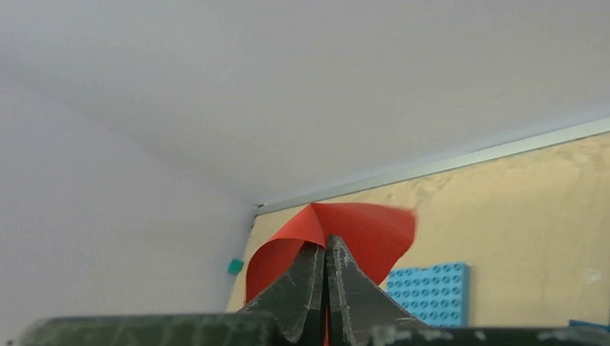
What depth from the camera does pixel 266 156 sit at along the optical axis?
0.864 meters

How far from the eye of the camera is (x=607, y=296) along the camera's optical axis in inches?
15.83

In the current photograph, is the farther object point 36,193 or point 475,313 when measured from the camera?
point 36,193

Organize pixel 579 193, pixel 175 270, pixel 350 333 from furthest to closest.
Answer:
pixel 175 270, pixel 579 193, pixel 350 333

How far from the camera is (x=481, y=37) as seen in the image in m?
0.459

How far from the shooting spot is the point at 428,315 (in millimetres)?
531

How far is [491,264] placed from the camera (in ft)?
1.704

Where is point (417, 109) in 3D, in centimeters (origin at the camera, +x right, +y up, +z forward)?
(16.1, 9.1, 59.6)

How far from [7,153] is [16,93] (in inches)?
4.89

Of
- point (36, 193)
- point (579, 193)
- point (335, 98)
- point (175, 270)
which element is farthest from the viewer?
point (175, 270)

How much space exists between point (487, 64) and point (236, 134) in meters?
0.482

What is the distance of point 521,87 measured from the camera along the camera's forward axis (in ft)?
1.645

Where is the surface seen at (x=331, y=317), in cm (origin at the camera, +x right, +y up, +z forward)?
(0.5, -2.8, 8.0)

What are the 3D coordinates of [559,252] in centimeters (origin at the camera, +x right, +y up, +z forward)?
(29.2, -9.1, 46.0)

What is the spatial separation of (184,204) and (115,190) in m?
0.157

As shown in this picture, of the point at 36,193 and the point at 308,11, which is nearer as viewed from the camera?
the point at 308,11

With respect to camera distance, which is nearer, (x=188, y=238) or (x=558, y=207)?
(x=558, y=207)

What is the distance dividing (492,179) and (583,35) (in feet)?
0.725

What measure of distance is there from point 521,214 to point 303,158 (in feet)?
1.388

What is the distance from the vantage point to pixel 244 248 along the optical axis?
3.628 feet

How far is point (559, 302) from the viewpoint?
43.5cm

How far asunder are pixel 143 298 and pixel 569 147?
2.829ft

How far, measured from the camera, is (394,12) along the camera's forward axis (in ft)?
1.521
